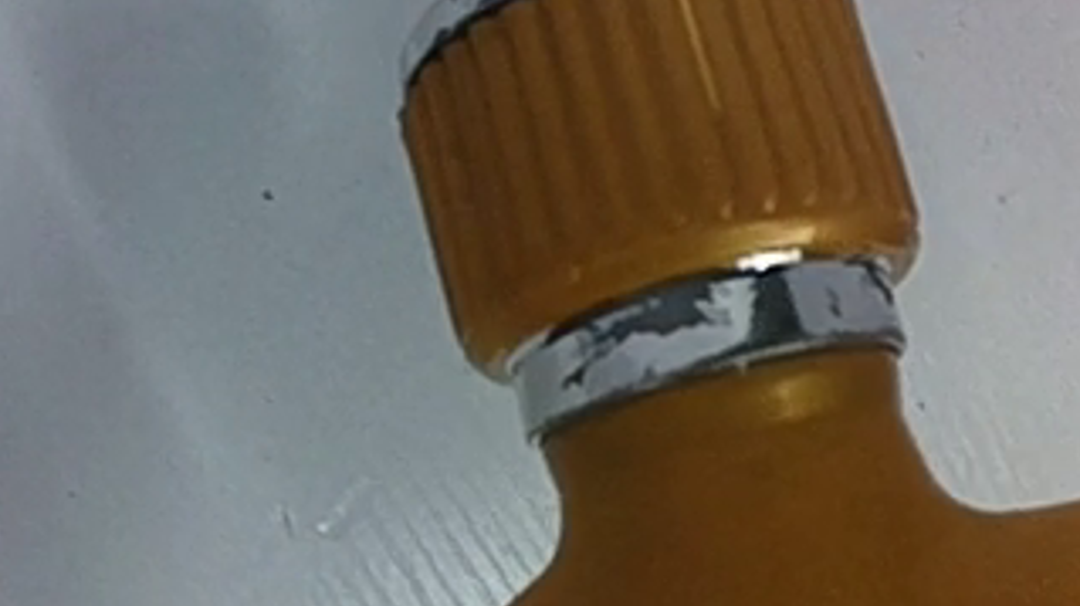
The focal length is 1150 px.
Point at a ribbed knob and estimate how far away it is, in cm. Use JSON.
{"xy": [641, 96], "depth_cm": 8.0}
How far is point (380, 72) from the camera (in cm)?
21.4
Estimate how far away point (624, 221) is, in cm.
7.9
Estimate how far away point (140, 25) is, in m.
0.202
